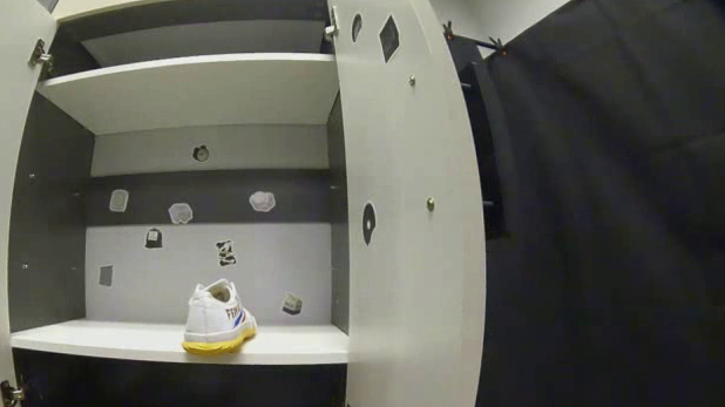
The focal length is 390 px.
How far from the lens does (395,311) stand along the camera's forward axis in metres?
0.283

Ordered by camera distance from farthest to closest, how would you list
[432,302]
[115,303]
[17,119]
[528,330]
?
[528,330], [115,303], [17,119], [432,302]

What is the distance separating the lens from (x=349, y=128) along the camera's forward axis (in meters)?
0.466

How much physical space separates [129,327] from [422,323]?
55.7 centimetres

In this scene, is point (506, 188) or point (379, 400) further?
point (506, 188)

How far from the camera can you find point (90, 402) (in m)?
0.505

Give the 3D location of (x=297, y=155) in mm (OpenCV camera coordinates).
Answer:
(-133, -117, 785)

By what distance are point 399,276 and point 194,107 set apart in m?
0.568

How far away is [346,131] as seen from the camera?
18.87 inches

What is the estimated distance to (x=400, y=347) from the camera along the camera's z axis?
266mm

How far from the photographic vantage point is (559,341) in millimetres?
825

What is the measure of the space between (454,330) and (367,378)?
0.193 meters

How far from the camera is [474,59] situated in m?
1.207

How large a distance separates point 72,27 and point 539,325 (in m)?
1.308

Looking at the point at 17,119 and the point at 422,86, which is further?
the point at 17,119

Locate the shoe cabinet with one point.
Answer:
[130,340]

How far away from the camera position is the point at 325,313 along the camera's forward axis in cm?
72.9

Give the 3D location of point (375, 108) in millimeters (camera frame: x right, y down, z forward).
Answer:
(17, -104, 354)
